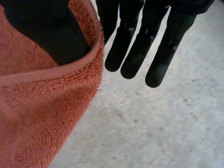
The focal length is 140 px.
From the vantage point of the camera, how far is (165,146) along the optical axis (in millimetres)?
482

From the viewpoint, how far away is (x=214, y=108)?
1.908 ft

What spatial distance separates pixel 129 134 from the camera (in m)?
0.467

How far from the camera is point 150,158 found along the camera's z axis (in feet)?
1.504

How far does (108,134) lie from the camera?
17.95 inches

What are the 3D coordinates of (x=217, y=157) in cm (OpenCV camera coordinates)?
(40.1, 28.0, 51.6)

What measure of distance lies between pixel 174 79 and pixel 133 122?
0.260m

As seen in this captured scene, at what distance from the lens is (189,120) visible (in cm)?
53.7

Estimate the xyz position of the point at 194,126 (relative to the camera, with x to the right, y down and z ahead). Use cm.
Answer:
(32.6, 16.9, 53.4)

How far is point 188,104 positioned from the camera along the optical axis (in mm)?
559

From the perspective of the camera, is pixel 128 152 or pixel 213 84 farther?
pixel 213 84

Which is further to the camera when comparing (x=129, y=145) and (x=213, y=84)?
(x=213, y=84)

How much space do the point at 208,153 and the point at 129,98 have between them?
0.362 m

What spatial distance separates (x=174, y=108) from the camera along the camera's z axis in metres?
0.538

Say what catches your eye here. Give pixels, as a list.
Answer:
- towel (34,115)

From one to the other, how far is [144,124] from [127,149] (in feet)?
0.339

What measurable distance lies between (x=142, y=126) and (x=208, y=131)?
0.283 metres
